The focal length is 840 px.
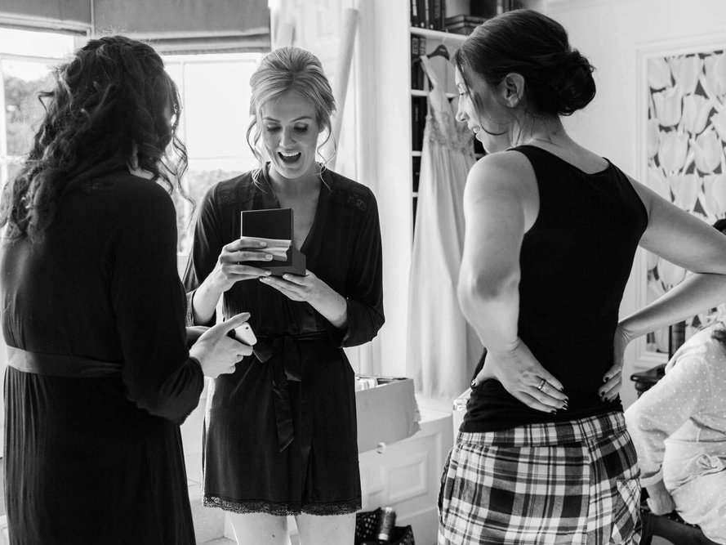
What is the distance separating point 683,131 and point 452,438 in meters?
1.95

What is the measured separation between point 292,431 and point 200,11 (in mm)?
2705

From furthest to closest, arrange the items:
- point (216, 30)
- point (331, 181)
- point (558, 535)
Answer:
point (216, 30)
point (331, 181)
point (558, 535)

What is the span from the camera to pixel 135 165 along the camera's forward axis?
4.31 ft

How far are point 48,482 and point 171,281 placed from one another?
0.36 meters

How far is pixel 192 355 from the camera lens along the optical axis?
4.65 feet

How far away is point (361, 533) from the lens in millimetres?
3195

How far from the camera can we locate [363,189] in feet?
6.52

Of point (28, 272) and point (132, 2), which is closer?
point (28, 272)

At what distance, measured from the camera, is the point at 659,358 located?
4359mm

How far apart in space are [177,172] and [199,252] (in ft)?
1.62

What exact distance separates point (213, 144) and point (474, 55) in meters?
3.17

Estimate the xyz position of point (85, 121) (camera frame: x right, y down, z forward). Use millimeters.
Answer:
(-425, -231, 1277)

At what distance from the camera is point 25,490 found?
128 centimetres

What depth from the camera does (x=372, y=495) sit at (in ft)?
11.2

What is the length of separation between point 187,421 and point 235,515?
6.60 ft

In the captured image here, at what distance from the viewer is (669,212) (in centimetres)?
138

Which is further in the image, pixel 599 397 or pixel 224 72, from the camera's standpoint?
pixel 224 72

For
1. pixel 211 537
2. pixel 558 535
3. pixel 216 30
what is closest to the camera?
pixel 558 535

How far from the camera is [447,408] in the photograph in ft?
12.7

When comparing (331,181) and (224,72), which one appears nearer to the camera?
(331,181)

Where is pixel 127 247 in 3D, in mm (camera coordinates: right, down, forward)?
(-346, -36, 1226)

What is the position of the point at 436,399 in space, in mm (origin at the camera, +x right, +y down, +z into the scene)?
(351, 604, 3991)
